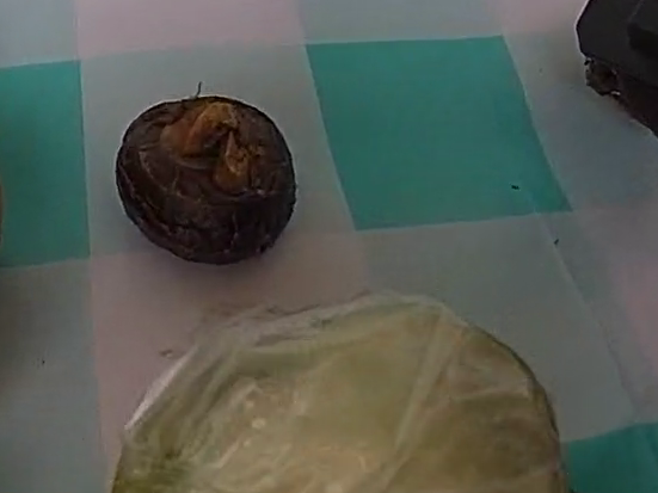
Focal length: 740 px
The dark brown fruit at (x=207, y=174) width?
3.5 centimeters
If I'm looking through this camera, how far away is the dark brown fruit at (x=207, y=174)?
13.8 centimeters
